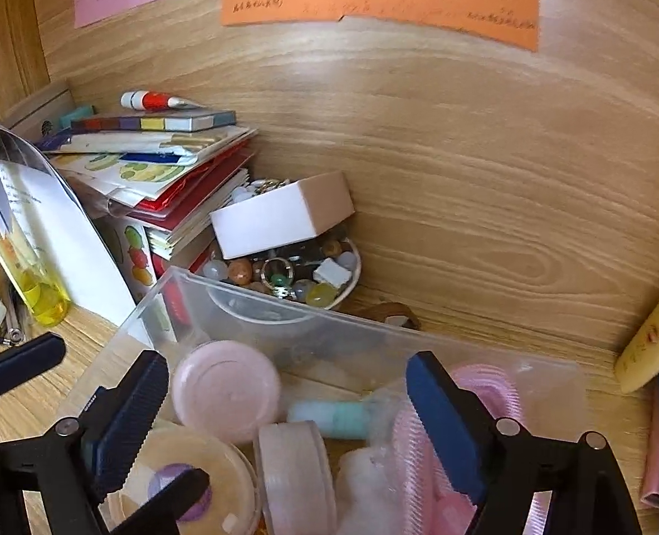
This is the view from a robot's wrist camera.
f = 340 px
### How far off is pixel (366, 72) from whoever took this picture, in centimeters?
19.2 cm

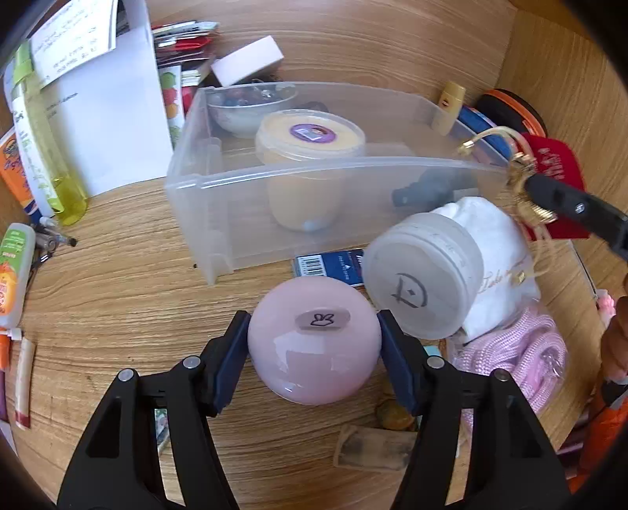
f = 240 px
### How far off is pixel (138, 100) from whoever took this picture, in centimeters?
13.3 cm

